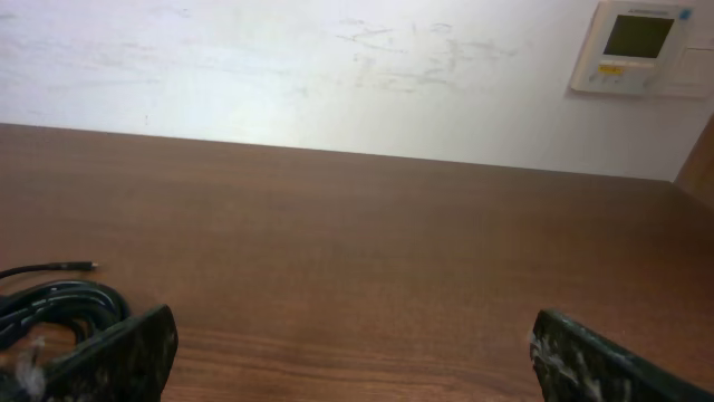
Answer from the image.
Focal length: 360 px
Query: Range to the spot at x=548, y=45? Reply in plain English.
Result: Roughly 54.0 cm from the viewpoint.
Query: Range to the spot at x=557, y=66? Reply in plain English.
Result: Roughly 55.5 cm from the viewpoint.
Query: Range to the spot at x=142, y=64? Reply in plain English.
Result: Roughly 56.8 cm from the viewpoint.
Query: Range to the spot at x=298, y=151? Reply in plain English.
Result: Roughly 62.5 cm from the viewpoint.
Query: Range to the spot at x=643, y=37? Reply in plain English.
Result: Roughly 52.4 cm from the viewpoint.
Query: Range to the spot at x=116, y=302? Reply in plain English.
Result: Roughly 29.0 cm from the viewpoint.
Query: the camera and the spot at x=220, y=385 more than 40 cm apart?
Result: No.
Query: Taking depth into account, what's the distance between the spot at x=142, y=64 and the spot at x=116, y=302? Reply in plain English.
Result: Roughly 43.0 cm in a straight line.
